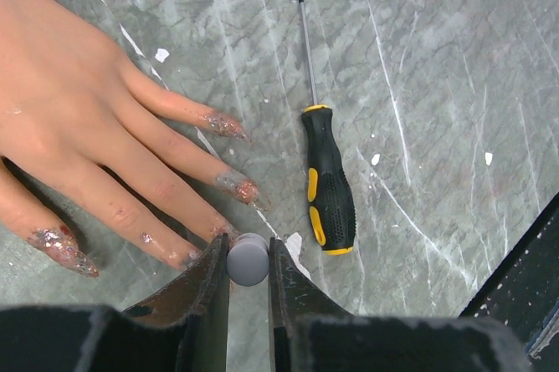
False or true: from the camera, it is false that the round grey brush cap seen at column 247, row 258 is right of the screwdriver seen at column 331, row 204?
True.

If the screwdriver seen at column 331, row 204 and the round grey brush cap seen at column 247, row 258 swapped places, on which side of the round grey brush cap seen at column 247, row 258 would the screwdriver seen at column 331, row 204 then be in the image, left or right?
Left.

